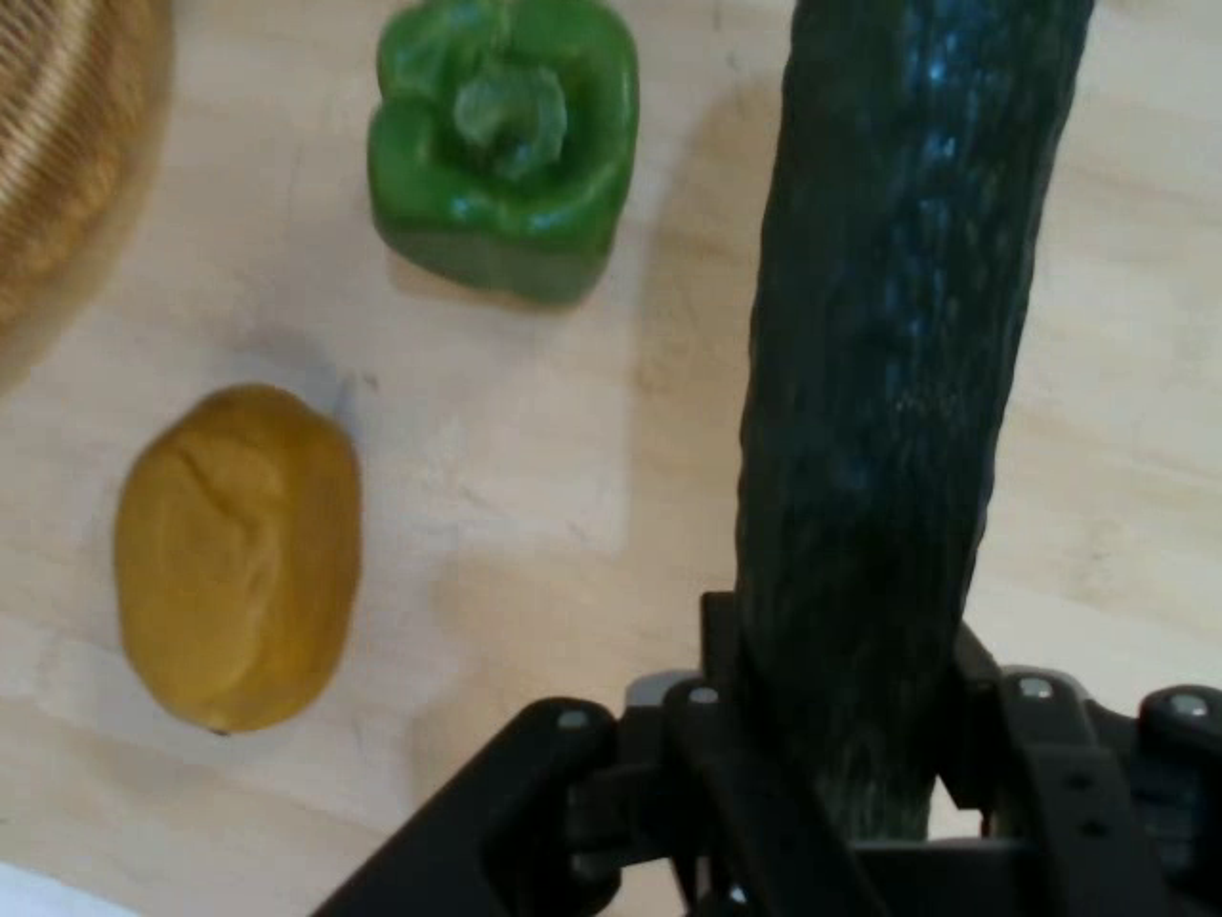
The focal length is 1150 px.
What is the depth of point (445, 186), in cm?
27.7
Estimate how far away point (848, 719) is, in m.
0.15
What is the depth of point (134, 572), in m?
0.29
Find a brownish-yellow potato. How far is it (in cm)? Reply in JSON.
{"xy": [239, 554], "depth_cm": 29.0}
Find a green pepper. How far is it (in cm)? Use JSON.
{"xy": [506, 144], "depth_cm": 27.9}
